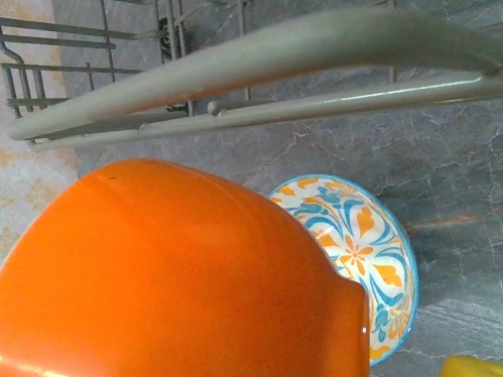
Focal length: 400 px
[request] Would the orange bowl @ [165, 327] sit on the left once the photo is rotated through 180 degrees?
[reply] no
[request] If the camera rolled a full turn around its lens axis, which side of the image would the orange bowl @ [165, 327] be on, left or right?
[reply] left
